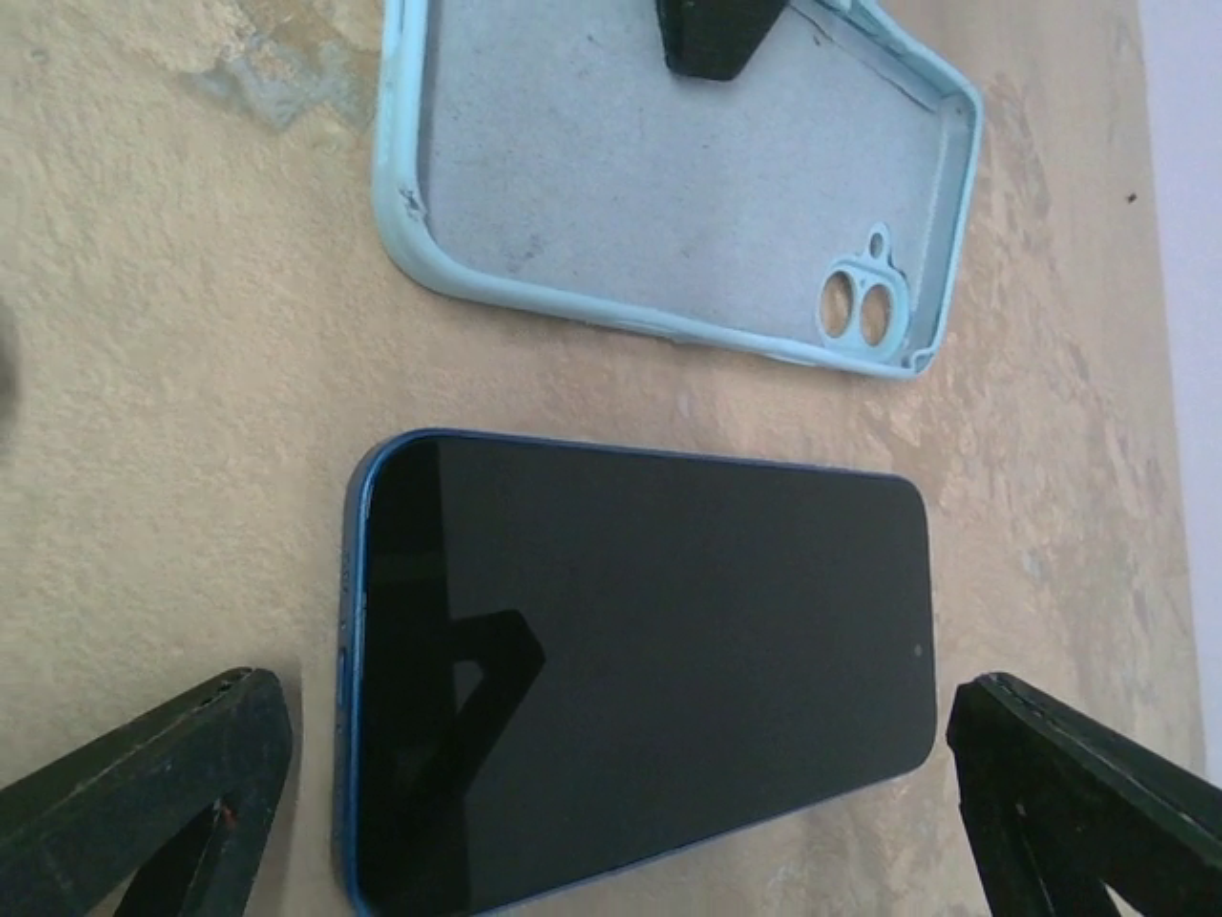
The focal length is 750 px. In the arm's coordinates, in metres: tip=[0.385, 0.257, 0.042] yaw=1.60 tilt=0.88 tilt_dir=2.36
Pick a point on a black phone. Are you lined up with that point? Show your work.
Black phone: at (617, 658)
Spot straight below the gripper: (511, 685)
Gap right in the picture ≈ 0.020 m
Gap up in the picture ≈ 0.002 m
Picture right, in the arm's axes = (cos(yaw), sin(yaw)) = (cos(1.60), sin(1.60)) = (-0.029, 1.000)
Picture up, in the arm's axes = (-sin(yaw), cos(yaw)) = (-1.000, -0.029)
Move = gap right × picture right + gap up × picture up = 0.020 × (-0.029, 1.000) + 0.002 × (-1.000, -0.029) = (-0.003, 0.020) m
New position = tip + move = (0.385, 0.257) + (-0.003, 0.020) = (0.382, 0.277) m
Distance to move = √((-0.003)² + 0.020²) = 0.02022 m
Lined up (within 0.02 m)? 0.02022 ≥ 0.02, so no
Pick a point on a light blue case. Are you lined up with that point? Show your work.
Light blue case: at (558, 176)
Spot straight below the gripper: (511, 685)
Gap right in the picture ≈ 0.010 m
Gap up in the picture ≈ 0.086 m
Picture right, in the arm's axes = (cos(yaw), sin(yaw)) = (cos(1.60), sin(1.60)) = (-0.029, 1.000)
Picture up, in the arm's axes = (-sin(yaw), cos(yaw)) = (-1.000, -0.029)
Move = gap right × picture right + gap up × picture up = 0.010 × (-0.029, 1.000) + 0.086 × (-1.000, -0.029) = (-0.086, 0.008) m
New position = tip + move = (0.385, 0.257) + (-0.086, 0.008) = (0.299, 0.265) m
Distance to move = √((-0.086)² + 0.008²) = 0.086 m
Lined up (within 0.02 m)? 0.086 ≥ 0.02, so no
